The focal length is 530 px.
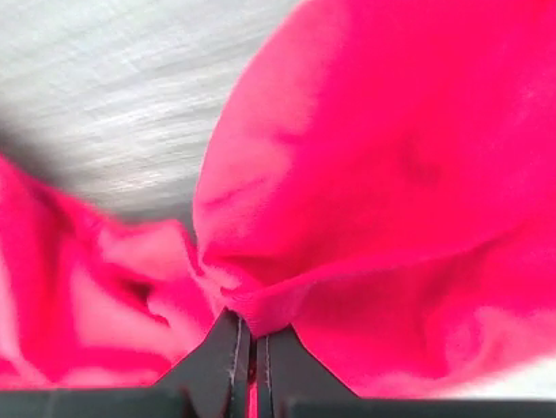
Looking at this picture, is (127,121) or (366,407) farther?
(127,121)

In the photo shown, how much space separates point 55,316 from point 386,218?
190 mm

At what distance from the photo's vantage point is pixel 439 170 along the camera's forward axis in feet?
0.65

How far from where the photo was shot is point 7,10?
12.41 inches

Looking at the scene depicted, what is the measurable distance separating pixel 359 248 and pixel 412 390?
0.183ft

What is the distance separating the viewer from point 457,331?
0.19 m

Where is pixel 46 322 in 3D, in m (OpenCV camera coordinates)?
(-0.125, 0.061, 0.280)

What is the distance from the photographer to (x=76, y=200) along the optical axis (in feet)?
0.98

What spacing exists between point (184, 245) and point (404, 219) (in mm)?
109

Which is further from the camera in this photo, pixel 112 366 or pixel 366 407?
pixel 112 366

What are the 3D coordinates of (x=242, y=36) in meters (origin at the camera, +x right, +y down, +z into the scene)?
(-0.016, -0.076, 0.242)

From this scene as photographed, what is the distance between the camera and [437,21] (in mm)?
179

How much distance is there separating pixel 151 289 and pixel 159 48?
0.12 m

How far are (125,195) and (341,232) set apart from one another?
0.474ft

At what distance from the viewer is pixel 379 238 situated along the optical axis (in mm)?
199

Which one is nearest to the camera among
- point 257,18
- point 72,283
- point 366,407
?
point 366,407

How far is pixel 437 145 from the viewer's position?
19.7 cm

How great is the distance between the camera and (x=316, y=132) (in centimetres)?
18.1

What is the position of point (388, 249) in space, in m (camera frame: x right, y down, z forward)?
(0.040, 0.015, 0.196)

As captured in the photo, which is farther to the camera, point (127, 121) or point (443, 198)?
point (127, 121)

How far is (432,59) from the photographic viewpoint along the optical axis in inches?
7.29

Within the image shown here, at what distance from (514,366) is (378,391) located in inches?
2.04

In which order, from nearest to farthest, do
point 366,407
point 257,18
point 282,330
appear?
point 366,407, point 282,330, point 257,18
